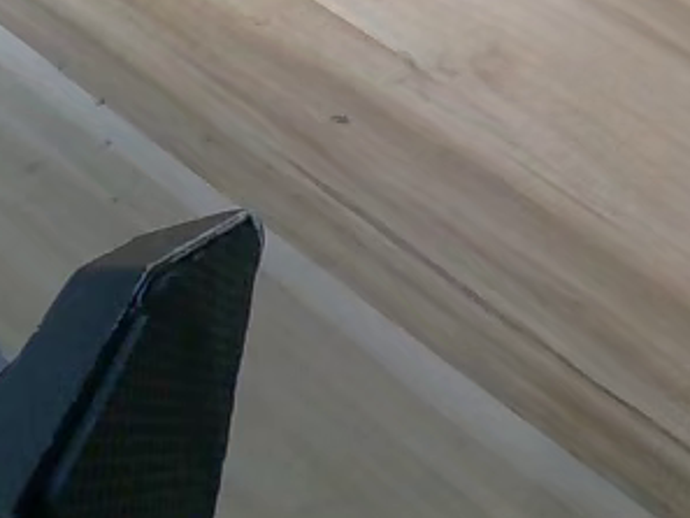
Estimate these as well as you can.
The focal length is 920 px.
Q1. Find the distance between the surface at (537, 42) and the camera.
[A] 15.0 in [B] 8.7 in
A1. [B] 8.7 in

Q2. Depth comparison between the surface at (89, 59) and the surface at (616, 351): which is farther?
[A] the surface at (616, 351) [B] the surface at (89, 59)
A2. [B] the surface at (89, 59)

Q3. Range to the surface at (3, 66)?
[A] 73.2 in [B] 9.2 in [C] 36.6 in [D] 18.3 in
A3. [B] 9.2 in

